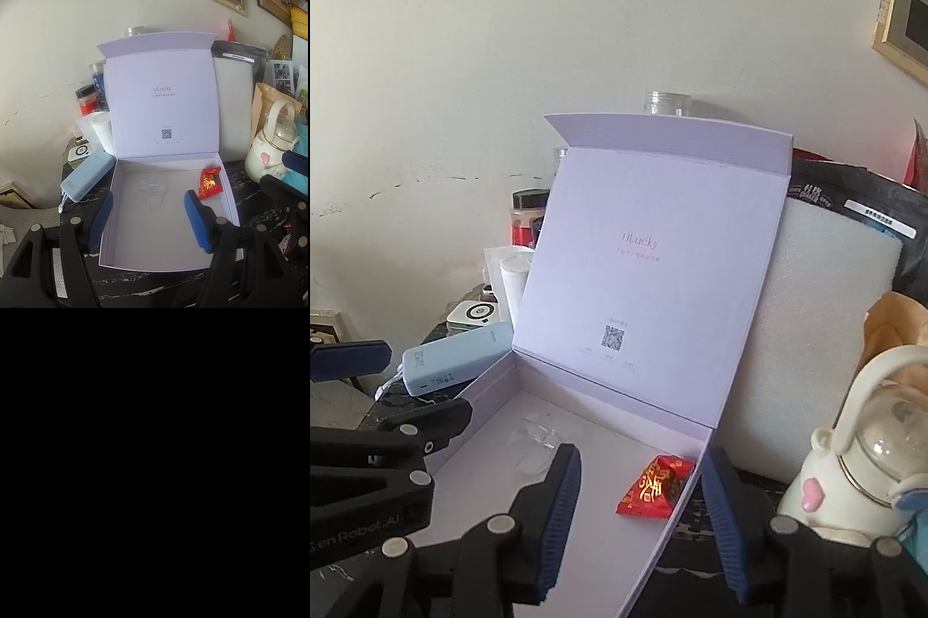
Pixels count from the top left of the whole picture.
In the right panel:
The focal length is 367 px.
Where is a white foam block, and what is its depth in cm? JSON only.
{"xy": [833, 315], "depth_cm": 26.7}
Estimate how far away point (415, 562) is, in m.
0.061
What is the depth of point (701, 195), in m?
0.290
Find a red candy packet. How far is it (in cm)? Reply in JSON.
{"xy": [656, 486], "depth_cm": 28.2}
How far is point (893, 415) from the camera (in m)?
0.180
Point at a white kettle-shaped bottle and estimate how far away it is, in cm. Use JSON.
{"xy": [875, 458], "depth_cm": 17.7}
